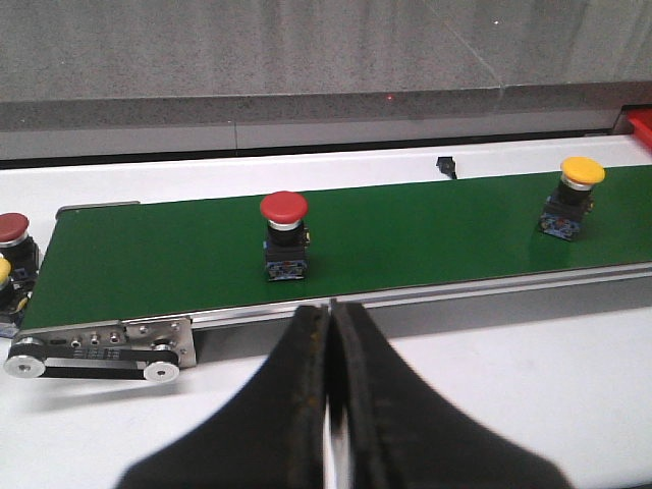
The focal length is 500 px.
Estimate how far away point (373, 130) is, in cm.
71.3
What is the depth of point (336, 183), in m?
0.664
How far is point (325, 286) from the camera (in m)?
0.431
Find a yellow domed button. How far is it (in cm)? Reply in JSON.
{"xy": [583, 170], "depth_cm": 45.2}
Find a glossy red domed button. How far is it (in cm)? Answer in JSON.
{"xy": [283, 208], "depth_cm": 40.3}
